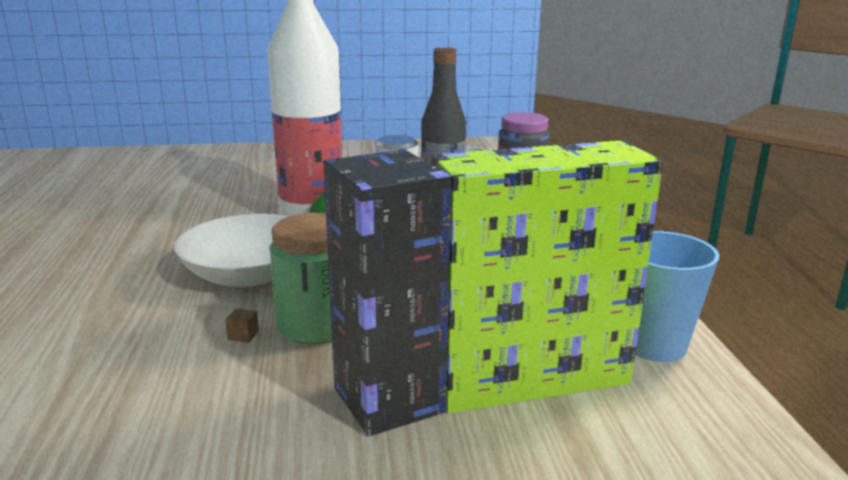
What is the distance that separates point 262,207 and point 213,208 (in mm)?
69

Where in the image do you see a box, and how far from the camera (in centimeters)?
(545, 269), 58.1 centimeters

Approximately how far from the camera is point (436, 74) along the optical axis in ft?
3.057

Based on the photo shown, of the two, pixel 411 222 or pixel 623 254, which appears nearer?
pixel 411 222

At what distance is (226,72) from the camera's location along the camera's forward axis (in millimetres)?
1308

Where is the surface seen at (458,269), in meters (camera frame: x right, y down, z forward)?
(0.026, 0.023, 0.560)

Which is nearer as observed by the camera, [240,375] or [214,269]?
[240,375]

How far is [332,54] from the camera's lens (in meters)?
0.900

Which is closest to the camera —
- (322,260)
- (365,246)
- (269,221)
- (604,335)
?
(365,246)

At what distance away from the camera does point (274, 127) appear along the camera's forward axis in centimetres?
93.5

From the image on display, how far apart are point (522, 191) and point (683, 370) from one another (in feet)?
0.857

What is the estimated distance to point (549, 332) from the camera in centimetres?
60.7

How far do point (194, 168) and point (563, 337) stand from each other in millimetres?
810

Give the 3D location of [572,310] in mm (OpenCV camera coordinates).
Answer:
(123, 58, 604)

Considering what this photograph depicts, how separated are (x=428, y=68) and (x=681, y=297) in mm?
821

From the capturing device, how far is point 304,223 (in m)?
0.704

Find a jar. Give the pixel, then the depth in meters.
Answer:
(301, 278), 0.677 meters

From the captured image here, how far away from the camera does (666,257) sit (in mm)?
716

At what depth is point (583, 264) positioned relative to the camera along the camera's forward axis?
0.589m
